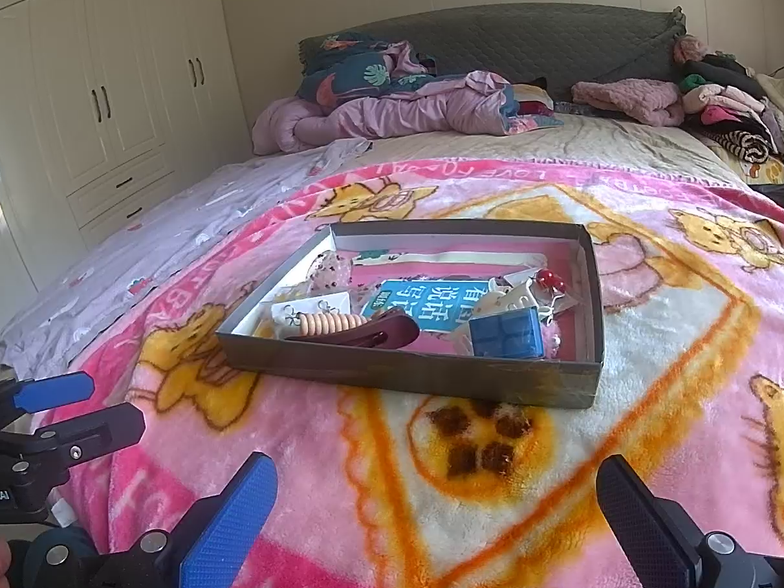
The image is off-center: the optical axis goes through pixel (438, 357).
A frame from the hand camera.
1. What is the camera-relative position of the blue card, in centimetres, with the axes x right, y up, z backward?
(0.5, 3.9, -35.2)
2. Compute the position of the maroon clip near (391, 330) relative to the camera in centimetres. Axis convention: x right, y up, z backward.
(-3.4, 1.4, -30.3)
